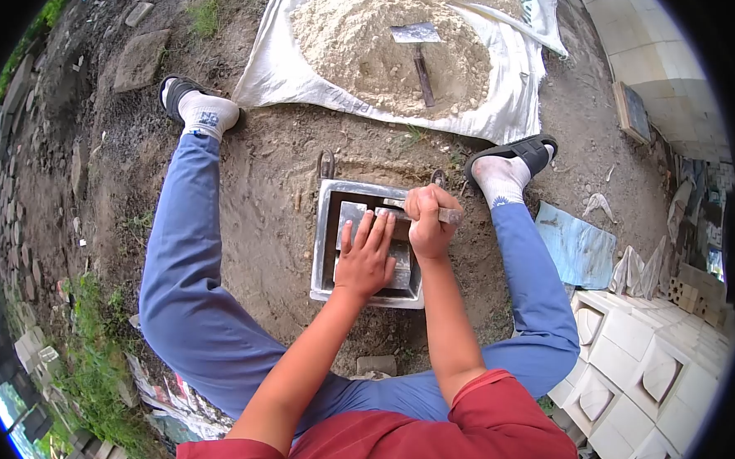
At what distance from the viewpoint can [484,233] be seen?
0.658 m

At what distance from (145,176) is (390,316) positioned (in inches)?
32.00

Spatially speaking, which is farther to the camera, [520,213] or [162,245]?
[520,213]

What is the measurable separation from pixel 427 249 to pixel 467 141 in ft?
1.402

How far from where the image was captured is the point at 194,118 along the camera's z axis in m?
0.407

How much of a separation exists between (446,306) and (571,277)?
2.192ft

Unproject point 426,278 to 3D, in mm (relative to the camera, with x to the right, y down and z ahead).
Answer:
(91, 74, 377)

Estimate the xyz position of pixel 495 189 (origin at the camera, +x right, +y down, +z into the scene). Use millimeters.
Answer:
(296, -95, 534)

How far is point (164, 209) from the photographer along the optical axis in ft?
1.076

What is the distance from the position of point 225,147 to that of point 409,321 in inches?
26.49

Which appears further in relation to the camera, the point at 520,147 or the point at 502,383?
the point at 520,147

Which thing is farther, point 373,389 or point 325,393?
point 373,389

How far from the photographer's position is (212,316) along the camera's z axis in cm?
30.6

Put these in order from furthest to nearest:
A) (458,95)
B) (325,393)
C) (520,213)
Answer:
(458,95), (520,213), (325,393)

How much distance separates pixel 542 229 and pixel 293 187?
0.743 m

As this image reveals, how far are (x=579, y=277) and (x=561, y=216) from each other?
25.1 centimetres

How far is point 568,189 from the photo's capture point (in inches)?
26.18

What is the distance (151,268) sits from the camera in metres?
0.269

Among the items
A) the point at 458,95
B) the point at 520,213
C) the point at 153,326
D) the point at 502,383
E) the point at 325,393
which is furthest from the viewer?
the point at 458,95

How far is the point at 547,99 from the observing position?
2.002 feet

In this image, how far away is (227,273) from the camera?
1.998ft

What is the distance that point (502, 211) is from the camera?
0.530 m

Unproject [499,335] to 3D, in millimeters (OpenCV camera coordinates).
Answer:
(447, 346, 719)
